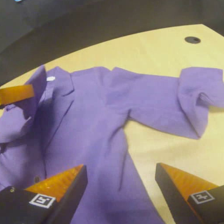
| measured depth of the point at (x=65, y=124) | 12.1 inches |
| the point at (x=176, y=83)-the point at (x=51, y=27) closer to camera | the point at (x=176, y=83) |
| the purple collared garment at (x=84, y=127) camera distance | 11.2 inches |
